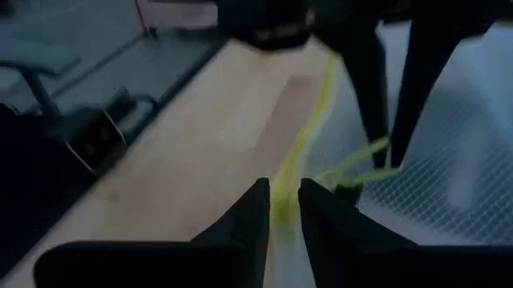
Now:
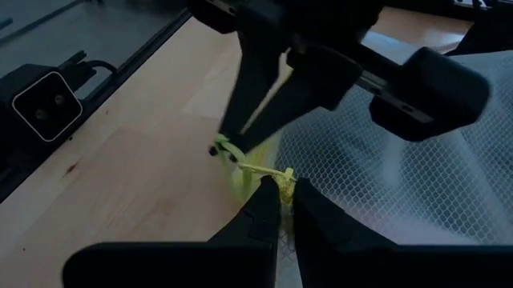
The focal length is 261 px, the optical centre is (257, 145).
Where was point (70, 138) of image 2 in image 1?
[114, 168]
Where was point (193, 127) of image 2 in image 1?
[223, 155]
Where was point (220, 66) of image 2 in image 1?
[251, 93]
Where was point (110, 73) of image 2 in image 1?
[151, 105]
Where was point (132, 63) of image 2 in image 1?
[171, 95]
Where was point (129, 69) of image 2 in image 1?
[170, 99]
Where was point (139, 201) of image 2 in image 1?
[170, 230]
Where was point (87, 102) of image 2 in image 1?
[130, 135]
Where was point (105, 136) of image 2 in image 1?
[144, 166]
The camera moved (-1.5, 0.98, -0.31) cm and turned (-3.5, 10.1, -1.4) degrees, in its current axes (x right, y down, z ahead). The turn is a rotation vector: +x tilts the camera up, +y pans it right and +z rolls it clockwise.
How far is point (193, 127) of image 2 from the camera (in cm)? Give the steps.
Same point in image 1: (223, 155)
Lens distortion: small
Corrected for the turn = (223, 155) rotated by (3.5, -10.1, 1.4) degrees = (175, 138)
Disparity in x = 175 - 193 = -18 px
Pixels from centre = 175 - 257 = -82 px
Depth = (focal length · move right - pixels from centre · move ahead) / disparity = (261 · (-1.5) - (-82) · (-0.31)) / (-18) = (-391.5 - 25.42) / (-18) = -416.92 / (-18) = 23.2 cm
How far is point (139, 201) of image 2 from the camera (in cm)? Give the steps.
Same point in image 1: (170, 230)
Lens distortion: small
Corrected for the turn = (170, 230) rotated by (3.5, -10.1, 1.4) degrees = (115, 216)
Disparity in x = 115 - 139 = -24 px
Pixels from centre = 115 - 257 = -142 px
Depth = (focal length · move right - pixels from centre · move ahead) / disparity = (261 · (-1.5) - (-142) · (-0.31)) / (-24) = (-391.5 - 44.02) / (-24) = -435.52 / (-24) = 18.1 cm
